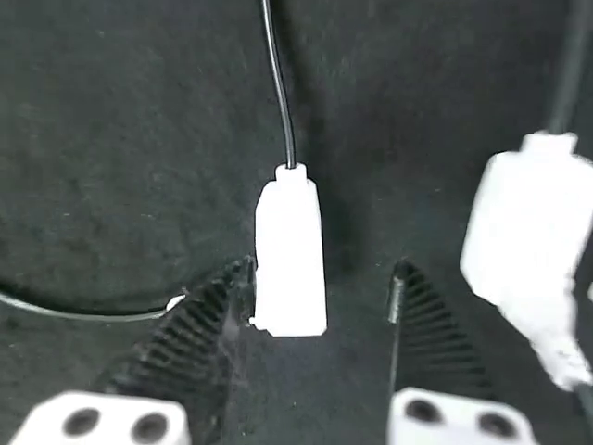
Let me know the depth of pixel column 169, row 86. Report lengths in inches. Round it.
5 in
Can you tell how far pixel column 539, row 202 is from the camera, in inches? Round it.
5 in
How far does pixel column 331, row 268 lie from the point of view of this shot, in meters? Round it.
0.16 m
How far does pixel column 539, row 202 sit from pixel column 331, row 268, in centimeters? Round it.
7 cm
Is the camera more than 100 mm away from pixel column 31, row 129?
yes
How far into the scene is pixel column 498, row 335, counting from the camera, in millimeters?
170 mm
